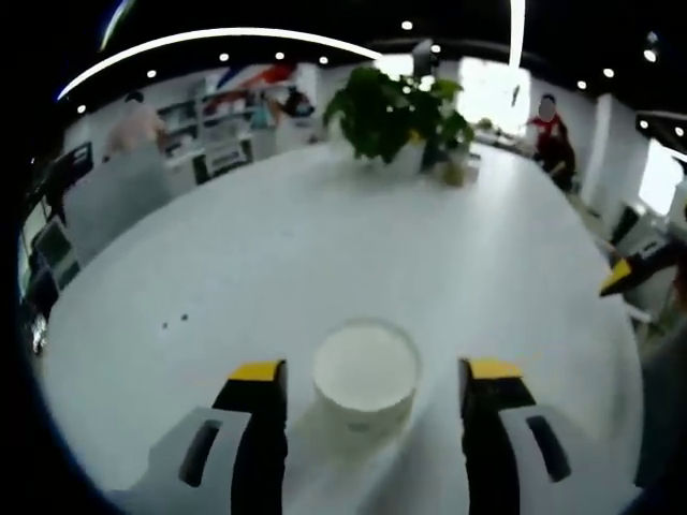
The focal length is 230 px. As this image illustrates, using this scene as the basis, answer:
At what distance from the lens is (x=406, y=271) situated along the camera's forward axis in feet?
0.904

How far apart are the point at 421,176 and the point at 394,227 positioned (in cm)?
31.3

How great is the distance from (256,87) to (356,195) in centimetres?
524.2

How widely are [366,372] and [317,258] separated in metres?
0.217

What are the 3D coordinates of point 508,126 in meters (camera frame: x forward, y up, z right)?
(3.296, 2.744, 2.822)

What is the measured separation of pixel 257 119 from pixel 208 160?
7.993 ft

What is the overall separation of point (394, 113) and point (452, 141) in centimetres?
17.1

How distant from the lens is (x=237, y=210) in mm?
426

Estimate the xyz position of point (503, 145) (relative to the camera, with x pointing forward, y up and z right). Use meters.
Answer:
(2.179, 1.464, 1.698)

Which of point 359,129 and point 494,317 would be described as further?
point 359,129

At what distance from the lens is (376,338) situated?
11.2 centimetres

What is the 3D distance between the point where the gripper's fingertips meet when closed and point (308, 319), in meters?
0.109

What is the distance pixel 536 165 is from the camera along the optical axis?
1091 millimetres

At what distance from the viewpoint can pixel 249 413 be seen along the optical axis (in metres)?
0.060

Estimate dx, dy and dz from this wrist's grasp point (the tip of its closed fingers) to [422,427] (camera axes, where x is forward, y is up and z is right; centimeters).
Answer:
(1.2, -7.2, 4.4)

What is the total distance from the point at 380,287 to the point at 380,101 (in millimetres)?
392

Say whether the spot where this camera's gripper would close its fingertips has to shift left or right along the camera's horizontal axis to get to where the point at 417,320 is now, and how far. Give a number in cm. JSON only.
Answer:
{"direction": "right", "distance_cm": 5.2}

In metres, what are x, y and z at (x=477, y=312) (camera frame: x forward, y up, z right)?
(0.223, -0.053, 0.119)

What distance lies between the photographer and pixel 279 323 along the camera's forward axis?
0.212 meters

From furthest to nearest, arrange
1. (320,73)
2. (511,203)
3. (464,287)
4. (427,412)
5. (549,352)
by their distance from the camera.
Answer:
(320,73) → (511,203) → (464,287) → (549,352) → (427,412)

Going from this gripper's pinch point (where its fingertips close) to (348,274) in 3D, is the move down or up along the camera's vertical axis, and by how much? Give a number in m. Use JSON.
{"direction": "up", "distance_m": 0.038}

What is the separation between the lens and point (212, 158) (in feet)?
5.947

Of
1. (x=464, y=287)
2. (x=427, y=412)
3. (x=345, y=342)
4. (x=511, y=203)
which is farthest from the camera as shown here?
(x=511, y=203)

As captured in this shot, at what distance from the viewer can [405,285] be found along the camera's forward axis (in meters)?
0.257

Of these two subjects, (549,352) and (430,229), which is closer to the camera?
(549,352)

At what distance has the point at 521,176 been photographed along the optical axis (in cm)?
73.9

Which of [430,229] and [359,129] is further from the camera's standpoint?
[359,129]
